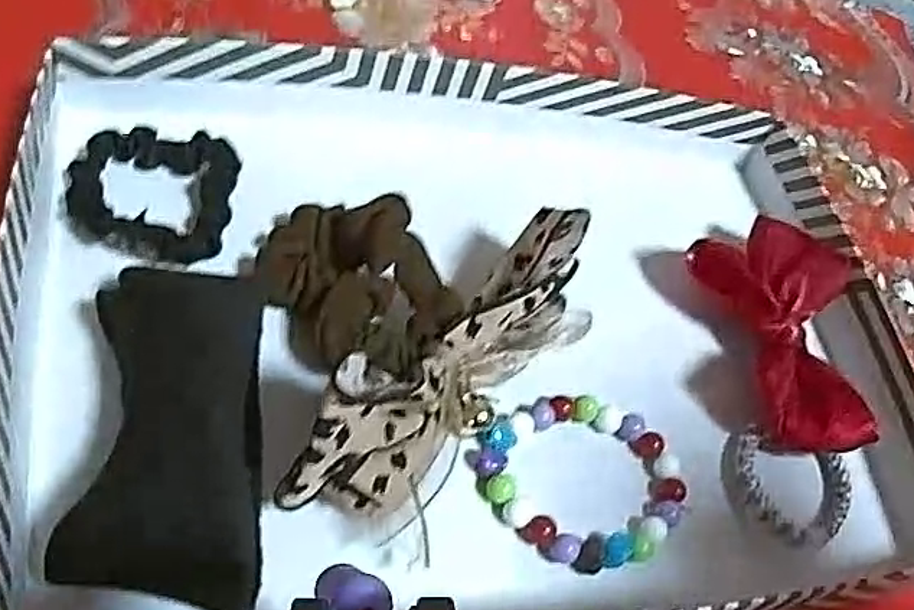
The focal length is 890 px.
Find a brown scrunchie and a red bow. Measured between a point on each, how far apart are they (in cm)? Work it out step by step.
Brown scrunchie: at (356, 284), depth: about 27.9 cm
Red bow: at (780, 279), depth: about 33.5 cm
Offset in the image plane: about 17.2 cm
Depth offset = 33.5 - 27.9 = 5.6 cm
Straight-line distance = sqrt(offset in the image plane^2 + depth offset^2) = sqrt(17.2^2 + 5.6^2) = 18.1 cm
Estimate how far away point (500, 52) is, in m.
0.416
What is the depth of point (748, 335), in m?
0.345
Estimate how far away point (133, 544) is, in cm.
21.6
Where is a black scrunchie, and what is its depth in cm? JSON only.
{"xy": [212, 168], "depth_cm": 30.7}
